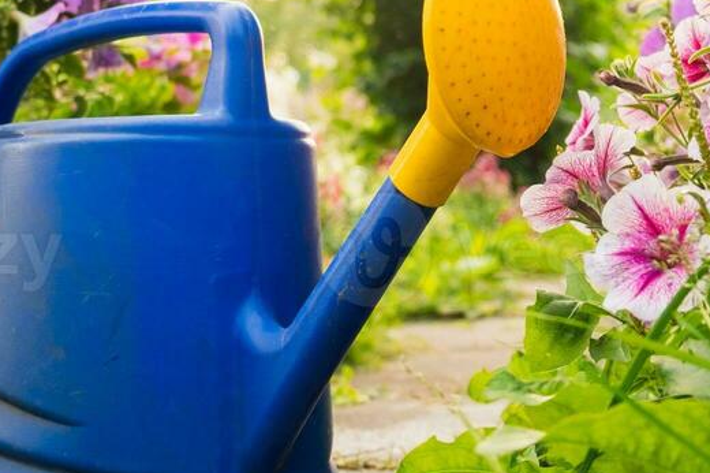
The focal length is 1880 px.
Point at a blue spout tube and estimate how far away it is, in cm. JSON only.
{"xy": [331, 324], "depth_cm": 100.2}
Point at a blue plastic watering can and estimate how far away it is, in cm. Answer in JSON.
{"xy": [195, 279], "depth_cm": 102.4}
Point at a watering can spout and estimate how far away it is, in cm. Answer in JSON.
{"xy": [451, 136], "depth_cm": 99.9}
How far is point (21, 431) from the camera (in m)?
1.02
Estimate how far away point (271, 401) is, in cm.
100.9
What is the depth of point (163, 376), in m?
1.01
